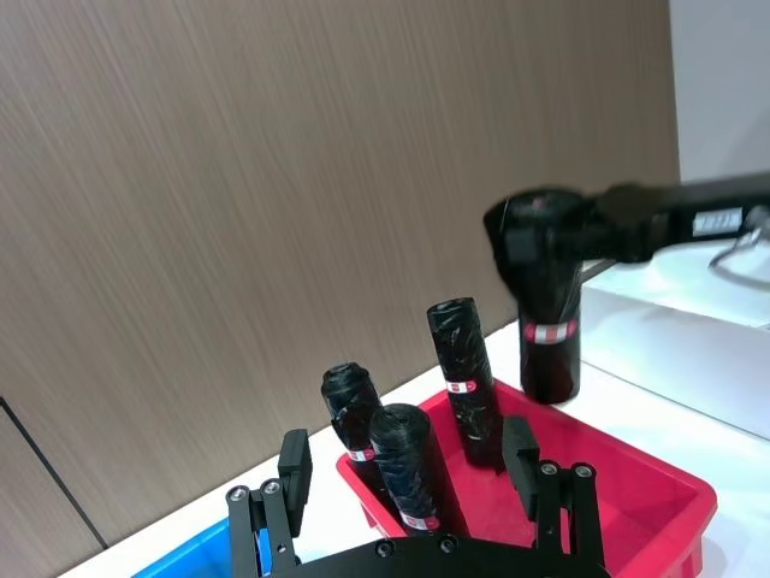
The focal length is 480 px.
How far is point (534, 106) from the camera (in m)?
0.66
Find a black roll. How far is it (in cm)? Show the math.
Pixel: (410, 460)
Endpoints: (385, 484), (444, 464)
Size in pixels = √((444 − 385)² + (484 − 464)²) = 62 px
True size ≈ 4.1 cm
Depth = focal length × true size / size in pixels = 480 × 4.1 / 62 = 31.7 cm
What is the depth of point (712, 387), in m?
0.42
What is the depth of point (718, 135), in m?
0.74
